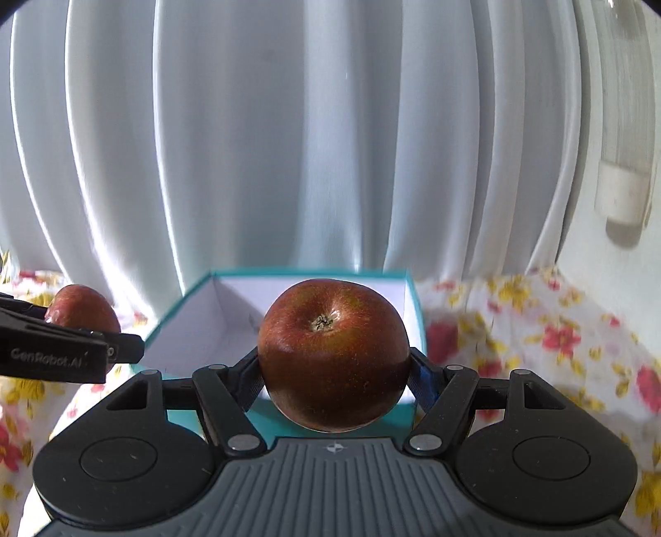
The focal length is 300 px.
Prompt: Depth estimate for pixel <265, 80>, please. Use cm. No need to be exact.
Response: 35

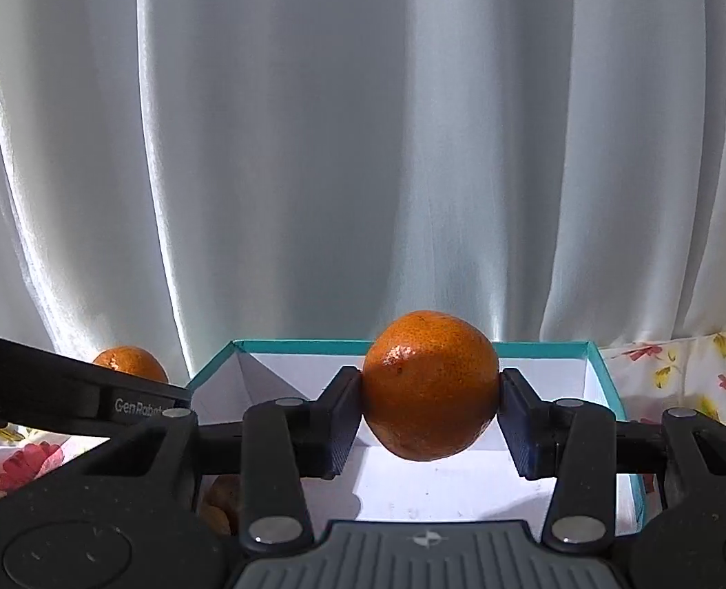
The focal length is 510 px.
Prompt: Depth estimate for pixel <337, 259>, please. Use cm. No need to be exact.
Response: 45

